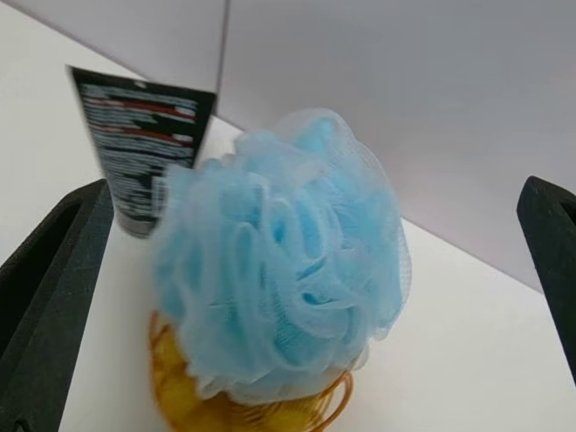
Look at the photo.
What's the distance from my viewpoint to the yellow basket seen at x=234, y=428 (centimetres)? Roughly is fine.
Roughly 31cm

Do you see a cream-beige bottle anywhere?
No

